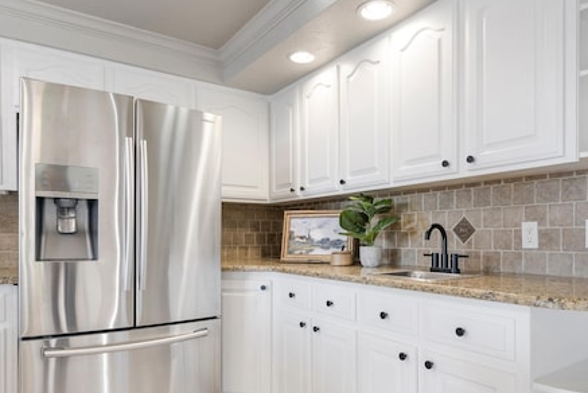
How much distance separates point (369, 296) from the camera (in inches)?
68.2

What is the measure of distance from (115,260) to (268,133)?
1.57 metres

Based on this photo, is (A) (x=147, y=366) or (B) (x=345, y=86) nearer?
(A) (x=147, y=366)

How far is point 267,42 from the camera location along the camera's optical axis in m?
2.45

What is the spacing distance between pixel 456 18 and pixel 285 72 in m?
1.19

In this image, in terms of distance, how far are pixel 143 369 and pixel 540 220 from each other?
1.98 m

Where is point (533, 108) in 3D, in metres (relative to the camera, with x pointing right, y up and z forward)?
(0.88, 0.32, 1.50)

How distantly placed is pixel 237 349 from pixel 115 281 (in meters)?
0.87

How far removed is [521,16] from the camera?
1.56 m

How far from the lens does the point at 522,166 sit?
60.5 inches

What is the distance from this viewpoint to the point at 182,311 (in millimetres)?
2124

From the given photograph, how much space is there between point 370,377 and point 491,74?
1.34 meters

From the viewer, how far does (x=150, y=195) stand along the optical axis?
207 cm

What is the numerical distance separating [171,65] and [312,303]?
71.5 inches

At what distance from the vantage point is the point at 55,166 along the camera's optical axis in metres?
1.89

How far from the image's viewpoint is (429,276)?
6.59 feet

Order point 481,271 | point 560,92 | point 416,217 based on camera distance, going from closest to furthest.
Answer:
point 560,92 < point 481,271 < point 416,217

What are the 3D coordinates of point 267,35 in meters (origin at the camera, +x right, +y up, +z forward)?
(-0.15, 0.91, 2.45)

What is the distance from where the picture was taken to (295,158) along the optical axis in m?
2.84

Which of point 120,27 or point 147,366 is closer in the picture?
point 147,366

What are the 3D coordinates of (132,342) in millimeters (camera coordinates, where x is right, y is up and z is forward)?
(-779, -710, 1967)

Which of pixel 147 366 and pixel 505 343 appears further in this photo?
pixel 147 366

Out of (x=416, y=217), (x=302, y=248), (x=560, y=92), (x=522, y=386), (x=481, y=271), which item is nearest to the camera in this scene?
(x=522, y=386)
